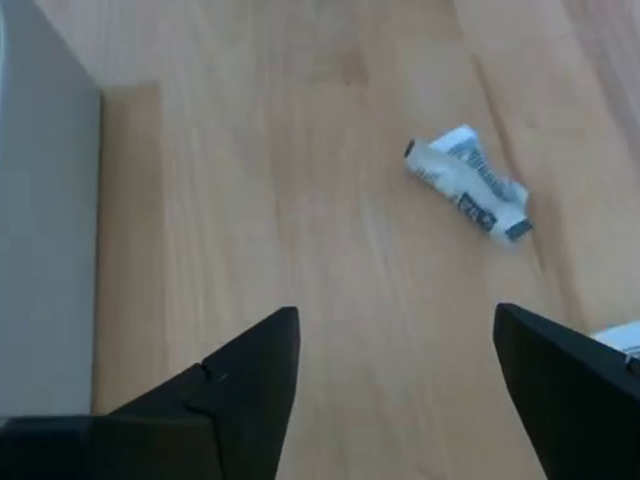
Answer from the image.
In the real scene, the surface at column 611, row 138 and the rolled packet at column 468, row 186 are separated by 6.2 cm, point to point.
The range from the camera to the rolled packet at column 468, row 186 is 15.9 cm.
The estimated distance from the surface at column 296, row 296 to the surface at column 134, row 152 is 9.6 cm.
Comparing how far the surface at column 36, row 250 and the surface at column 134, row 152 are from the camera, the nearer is the surface at column 36, row 250.
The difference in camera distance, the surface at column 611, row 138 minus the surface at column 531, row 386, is 7.5 cm.
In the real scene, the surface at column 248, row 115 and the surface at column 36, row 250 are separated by 9.4 cm, point to point.
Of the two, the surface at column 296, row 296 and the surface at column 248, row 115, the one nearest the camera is the surface at column 296, row 296.
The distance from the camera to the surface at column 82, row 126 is 17.8 cm.
